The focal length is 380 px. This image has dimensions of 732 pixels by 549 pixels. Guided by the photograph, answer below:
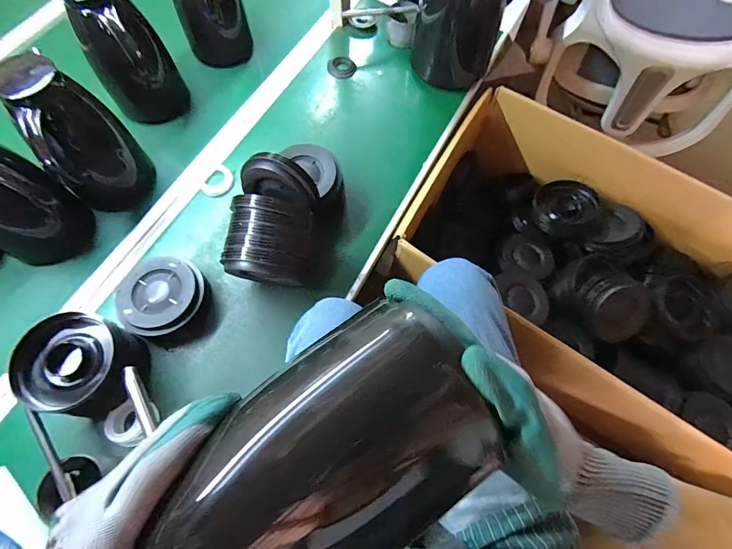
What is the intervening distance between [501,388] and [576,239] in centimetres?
71.7

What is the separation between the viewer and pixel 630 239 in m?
0.75

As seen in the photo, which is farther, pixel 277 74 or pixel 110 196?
pixel 277 74

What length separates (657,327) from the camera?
0.69m

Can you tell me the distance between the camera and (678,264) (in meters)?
0.72

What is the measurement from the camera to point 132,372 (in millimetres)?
491

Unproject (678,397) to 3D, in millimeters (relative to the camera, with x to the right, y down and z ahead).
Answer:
(538, 211, 655)

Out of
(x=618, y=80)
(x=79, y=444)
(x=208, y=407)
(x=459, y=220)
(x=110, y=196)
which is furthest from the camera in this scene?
(x=618, y=80)

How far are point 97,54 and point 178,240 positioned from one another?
0.32 metres

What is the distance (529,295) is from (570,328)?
103mm

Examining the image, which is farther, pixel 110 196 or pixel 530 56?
pixel 530 56

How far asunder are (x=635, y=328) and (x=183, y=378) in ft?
2.48

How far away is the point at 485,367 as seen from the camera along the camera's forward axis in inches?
7.80

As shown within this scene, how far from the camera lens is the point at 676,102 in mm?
1179

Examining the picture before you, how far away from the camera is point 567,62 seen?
1.15 meters

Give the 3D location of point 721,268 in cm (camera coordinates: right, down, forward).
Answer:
(69.9, -1.1, 74.9)

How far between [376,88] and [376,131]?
0.380ft

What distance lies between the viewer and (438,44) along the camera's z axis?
0.72 metres

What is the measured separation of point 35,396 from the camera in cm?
47.4

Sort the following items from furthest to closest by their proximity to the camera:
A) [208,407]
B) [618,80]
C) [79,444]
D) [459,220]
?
[618,80] → [459,220] → [79,444] → [208,407]

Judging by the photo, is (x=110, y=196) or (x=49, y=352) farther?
(x=110, y=196)

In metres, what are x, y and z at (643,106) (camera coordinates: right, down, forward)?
(0.768, -0.465, 1.055)

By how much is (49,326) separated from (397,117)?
0.67 meters
